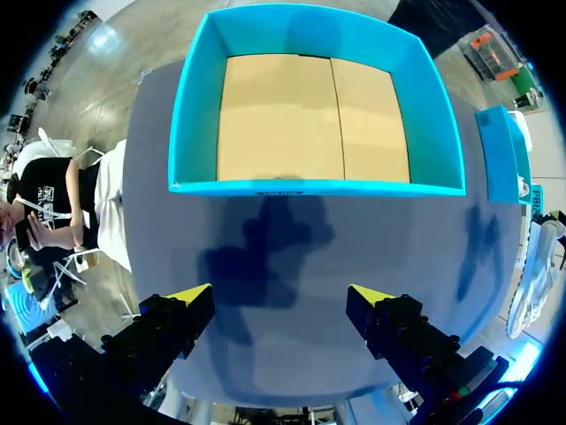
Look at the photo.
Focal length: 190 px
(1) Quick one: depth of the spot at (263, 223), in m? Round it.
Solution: 0.30 m, roughly.
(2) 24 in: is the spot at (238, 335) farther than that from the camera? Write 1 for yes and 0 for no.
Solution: 0
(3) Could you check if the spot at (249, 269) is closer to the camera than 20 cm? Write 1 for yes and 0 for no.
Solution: 0
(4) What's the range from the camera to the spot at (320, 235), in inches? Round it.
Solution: About 12 in.
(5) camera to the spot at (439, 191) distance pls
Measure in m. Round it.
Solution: 0.16 m, roughly.
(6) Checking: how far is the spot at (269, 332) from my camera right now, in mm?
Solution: Depth: 323 mm.
